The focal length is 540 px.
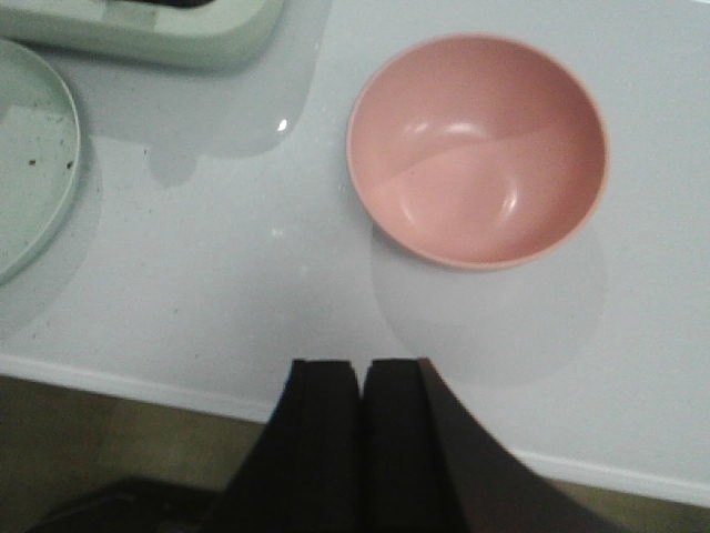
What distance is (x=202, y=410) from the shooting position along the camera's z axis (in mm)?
305

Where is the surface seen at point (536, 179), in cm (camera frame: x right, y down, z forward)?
(10.9, -4.4, 32.3)

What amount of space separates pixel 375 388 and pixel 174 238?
10.53 inches

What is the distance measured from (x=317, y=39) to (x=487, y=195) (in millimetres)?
167

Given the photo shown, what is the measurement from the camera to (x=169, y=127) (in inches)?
14.42

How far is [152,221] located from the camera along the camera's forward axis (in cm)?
34.4

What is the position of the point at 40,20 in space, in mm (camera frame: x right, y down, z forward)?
(-182, -136, 322)

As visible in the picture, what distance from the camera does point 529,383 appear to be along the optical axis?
30.5 centimetres

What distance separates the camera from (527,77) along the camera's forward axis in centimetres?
31.7

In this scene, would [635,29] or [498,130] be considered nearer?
[498,130]

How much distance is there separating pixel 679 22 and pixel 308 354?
0.343 meters

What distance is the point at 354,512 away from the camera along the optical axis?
0.071 meters

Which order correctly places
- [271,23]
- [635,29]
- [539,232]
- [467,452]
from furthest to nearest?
1. [635,29]
2. [271,23]
3. [539,232]
4. [467,452]

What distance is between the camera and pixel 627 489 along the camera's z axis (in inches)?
11.34

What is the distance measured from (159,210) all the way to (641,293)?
0.972 feet

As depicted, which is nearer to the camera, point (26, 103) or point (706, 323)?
point (706, 323)

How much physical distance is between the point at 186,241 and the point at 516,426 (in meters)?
0.220

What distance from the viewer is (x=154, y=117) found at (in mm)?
369

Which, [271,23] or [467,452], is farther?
[271,23]

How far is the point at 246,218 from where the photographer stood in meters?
0.344

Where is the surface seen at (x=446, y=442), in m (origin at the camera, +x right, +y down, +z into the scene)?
(0.014, 0.028, 0.081)

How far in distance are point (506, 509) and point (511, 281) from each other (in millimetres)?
270

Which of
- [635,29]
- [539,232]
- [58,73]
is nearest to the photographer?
[539,232]
